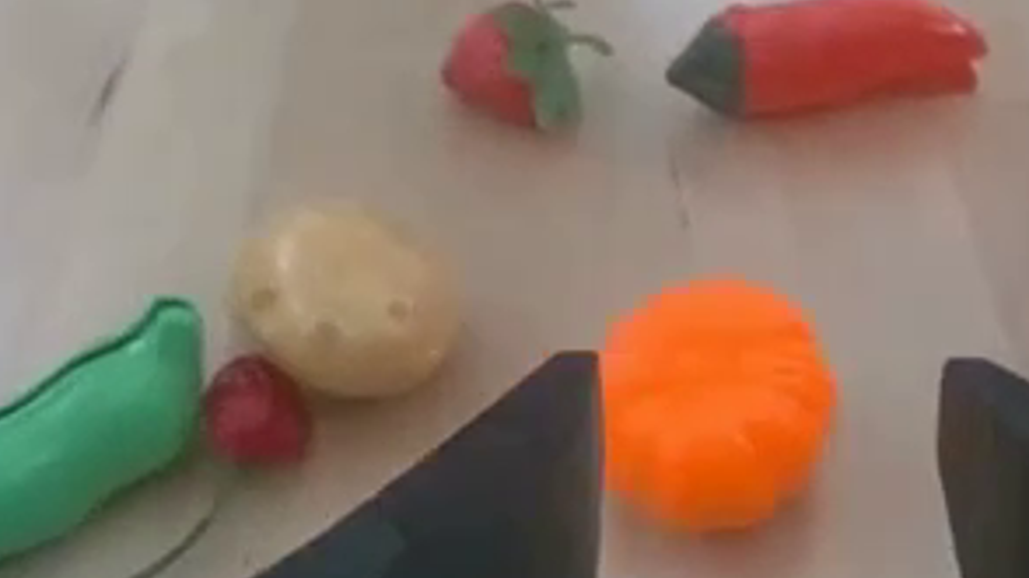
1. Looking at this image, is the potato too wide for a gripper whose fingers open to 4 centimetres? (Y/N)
Y
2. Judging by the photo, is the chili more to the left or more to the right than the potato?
right
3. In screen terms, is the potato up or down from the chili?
down
